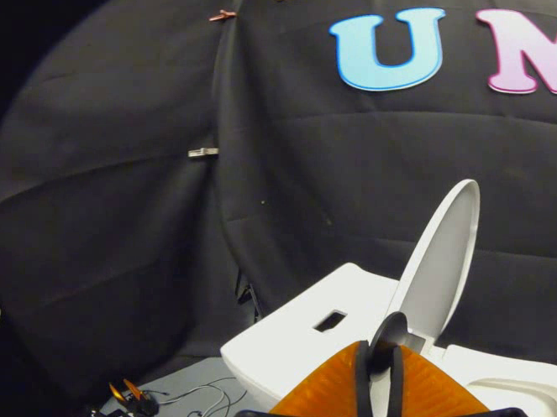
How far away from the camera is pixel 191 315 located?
1.03 m

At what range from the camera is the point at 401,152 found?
2.089 ft

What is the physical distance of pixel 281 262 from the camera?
108.4 cm

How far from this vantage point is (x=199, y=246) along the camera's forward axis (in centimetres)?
106.0

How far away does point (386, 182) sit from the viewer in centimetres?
68.5

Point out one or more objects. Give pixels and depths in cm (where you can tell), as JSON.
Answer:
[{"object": "toilet lid", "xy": [440, 261]}, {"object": "white toilet", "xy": [307, 336], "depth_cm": 36.3}, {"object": "black cloth wall", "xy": [551, 202], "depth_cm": 38.6}, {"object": "orange clip", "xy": [127, 392]}, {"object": "bowl", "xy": [551, 403]}]

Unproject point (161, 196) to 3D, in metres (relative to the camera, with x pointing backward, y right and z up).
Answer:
(-0.933, -0.431, 0.058)

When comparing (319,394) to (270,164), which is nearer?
(319,394)

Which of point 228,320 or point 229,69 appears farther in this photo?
point 228,320

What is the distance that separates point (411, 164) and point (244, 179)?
24.50 inches

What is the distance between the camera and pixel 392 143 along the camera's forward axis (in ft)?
2.13

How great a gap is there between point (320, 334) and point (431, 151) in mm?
534

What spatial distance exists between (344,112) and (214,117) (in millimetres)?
540

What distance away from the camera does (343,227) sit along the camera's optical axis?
81.8cm

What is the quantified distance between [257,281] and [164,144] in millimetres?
722

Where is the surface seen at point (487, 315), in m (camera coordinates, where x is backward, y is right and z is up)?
(-0.539, 0.555, -0.344)

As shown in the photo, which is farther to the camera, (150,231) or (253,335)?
(150,231)

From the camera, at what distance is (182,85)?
2.938ft
